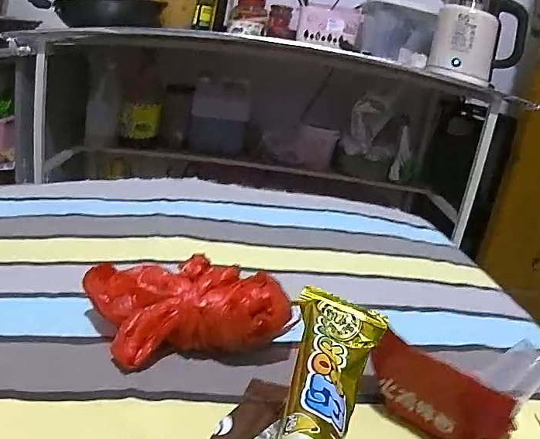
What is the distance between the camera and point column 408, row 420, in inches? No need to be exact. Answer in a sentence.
Point column 408, row 420 has a depth from the camera of 9 inches.
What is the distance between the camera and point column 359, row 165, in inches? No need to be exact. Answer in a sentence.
Point column 359, row 165 has a depth from the camera of 52 inches.
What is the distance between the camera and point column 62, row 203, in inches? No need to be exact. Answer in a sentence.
Point column 62, row 203 has a depth from the camera of 18 inches.
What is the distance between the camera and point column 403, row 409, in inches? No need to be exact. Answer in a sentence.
Point column 403, row 409 has a depth from the camera of 9 inches.
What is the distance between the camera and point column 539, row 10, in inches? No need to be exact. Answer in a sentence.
Point column 539, row 10 has a depth from the camera of 44 inches.
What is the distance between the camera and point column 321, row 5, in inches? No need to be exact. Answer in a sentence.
Point column 321, row 5 has a depth from the camera of 43 inches.
